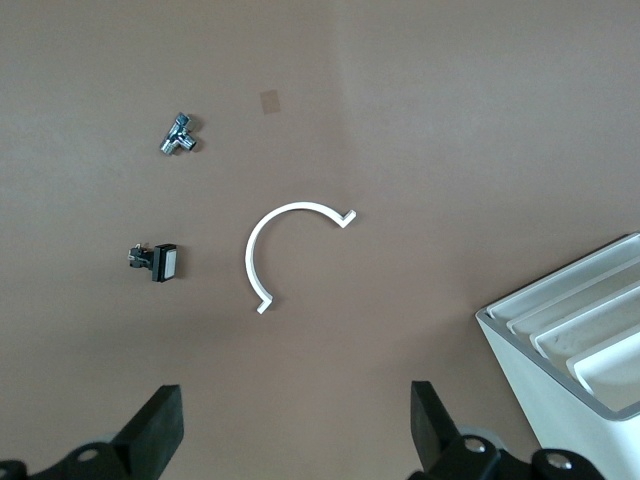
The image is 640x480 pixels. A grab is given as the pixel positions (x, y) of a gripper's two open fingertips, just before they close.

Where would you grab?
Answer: [[152, 283], [155, 236]]

